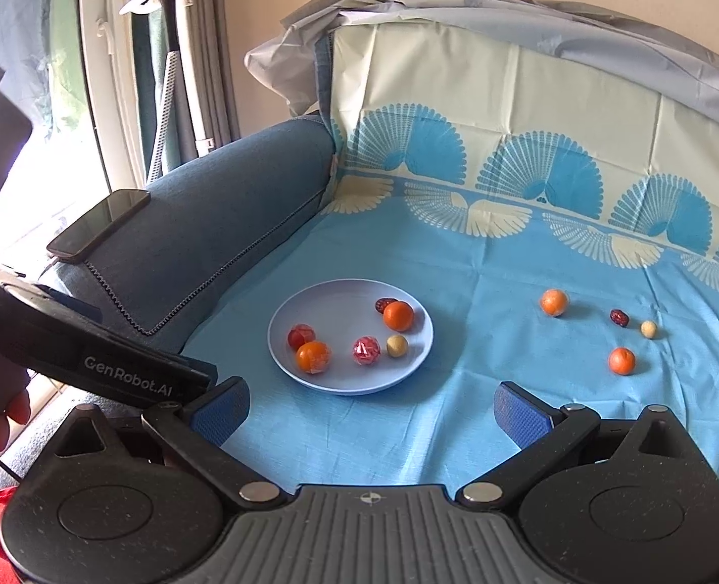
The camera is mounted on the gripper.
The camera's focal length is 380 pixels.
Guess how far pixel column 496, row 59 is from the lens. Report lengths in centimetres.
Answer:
61.3
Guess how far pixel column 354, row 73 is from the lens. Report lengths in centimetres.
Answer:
73.1
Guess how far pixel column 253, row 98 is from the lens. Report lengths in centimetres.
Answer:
105.4
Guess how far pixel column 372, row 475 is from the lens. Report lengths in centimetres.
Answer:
32.1
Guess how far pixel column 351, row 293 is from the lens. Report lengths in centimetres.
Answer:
51.9
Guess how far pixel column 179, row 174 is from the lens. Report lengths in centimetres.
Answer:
52.6
